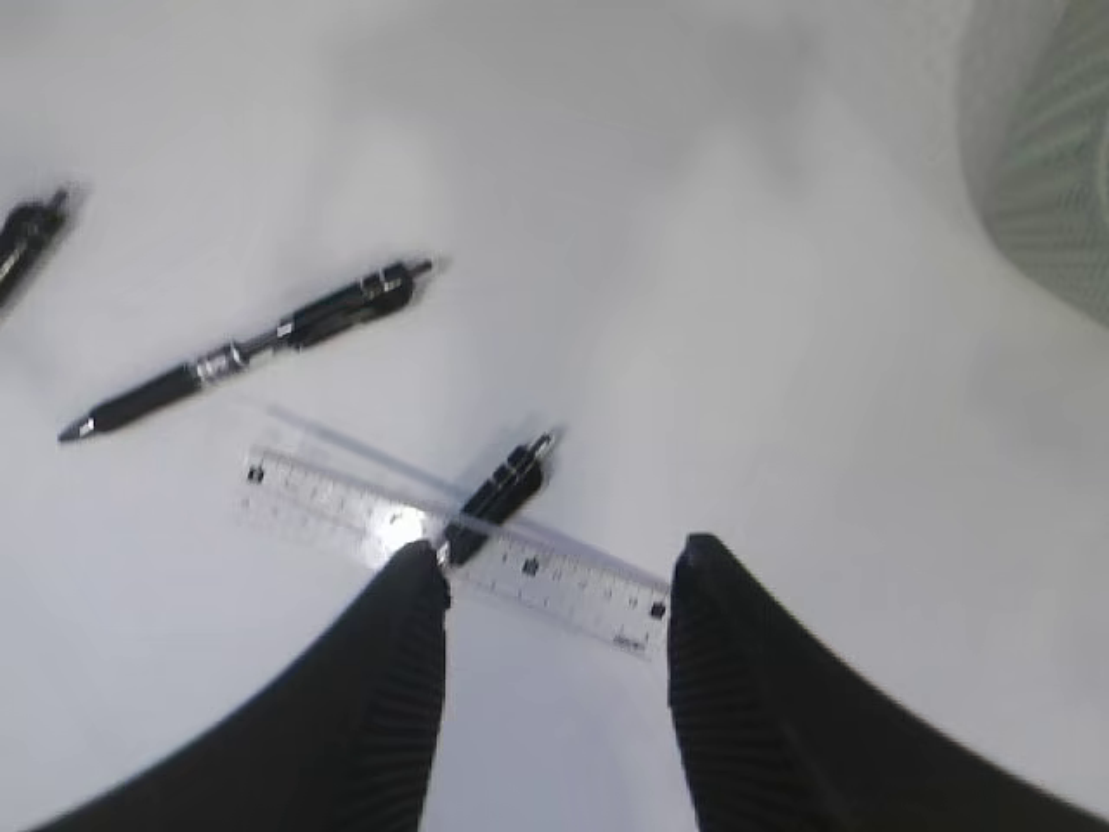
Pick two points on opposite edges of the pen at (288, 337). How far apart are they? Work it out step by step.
True size ≈ 14.3 cm
Edges: (69, 441), (431, 270)
Apparent size = √((431 - 69)² + (441 - 270)²) = 400 px
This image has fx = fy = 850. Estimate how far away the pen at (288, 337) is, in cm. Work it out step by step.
Depth = focal length × true size / apparent size = 850 × 14.3 / 400 = 30.4 cm
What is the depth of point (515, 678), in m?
0.314
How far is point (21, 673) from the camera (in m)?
0.318
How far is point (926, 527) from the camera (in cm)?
30.6
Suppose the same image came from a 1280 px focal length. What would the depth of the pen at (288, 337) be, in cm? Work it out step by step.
Depth = focal length × true size / apparent size = 1280 × 14.3 / 400 = 45.8 cm
